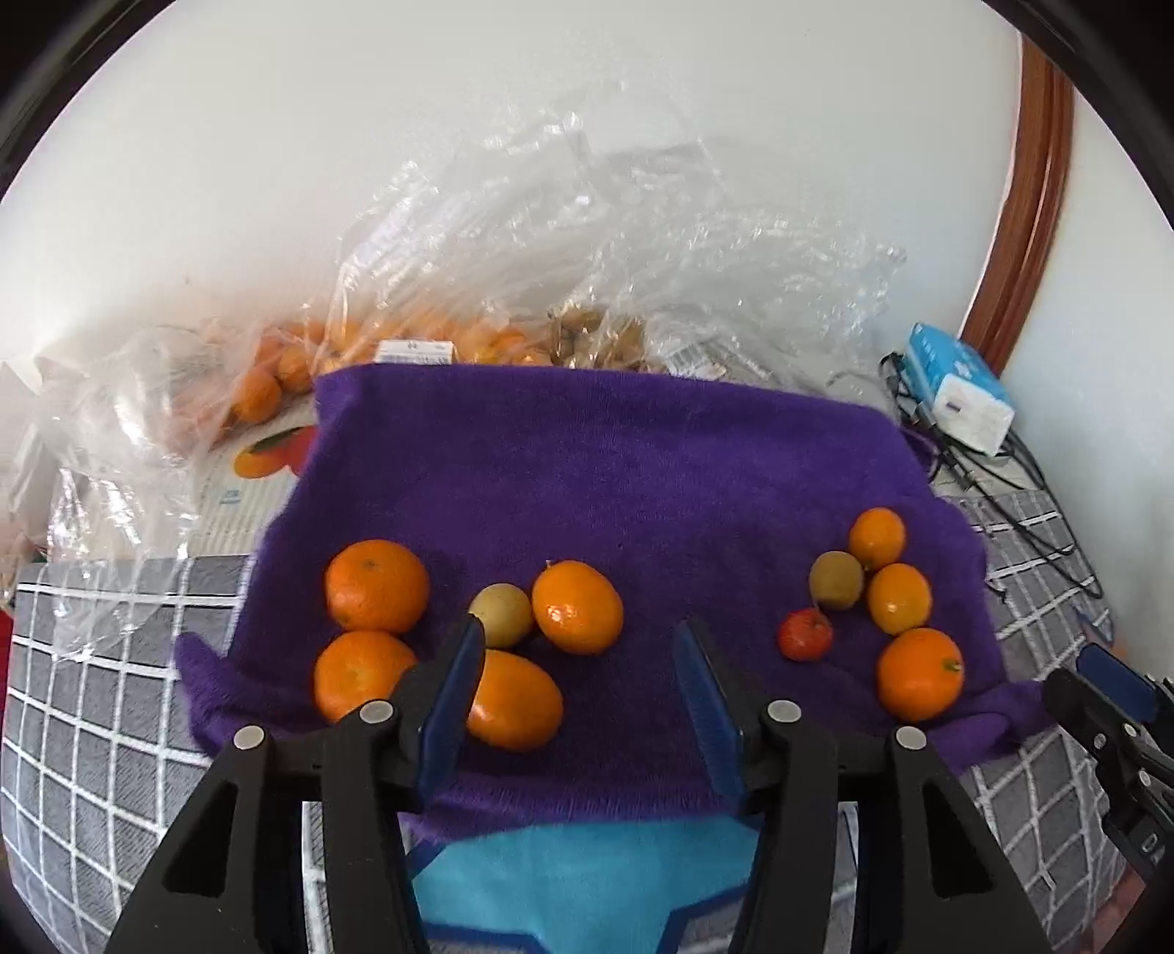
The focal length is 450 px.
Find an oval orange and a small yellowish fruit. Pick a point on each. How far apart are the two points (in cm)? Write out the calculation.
Oval orange: pixel (513, 701), depth ≈ 13.3 cm
Small yellowish fruit: pixel (501, 613), depth ≈ 15.7 cm
Difference in the image plane ≈ 2.4 cm
Depth difference = 15.7 − 13.3 = 2.4 cm
Total distance = √(difference in the image plane² + depth difference²) = √(2.4² + 2.4²) = 3.4 cm
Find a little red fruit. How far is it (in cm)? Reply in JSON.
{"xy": [806, 635], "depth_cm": 16.2}
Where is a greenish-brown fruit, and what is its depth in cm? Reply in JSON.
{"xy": [836, 580], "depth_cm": 17.7}
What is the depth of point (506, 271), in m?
0.275
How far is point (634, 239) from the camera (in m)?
0.276
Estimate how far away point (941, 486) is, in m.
0.255
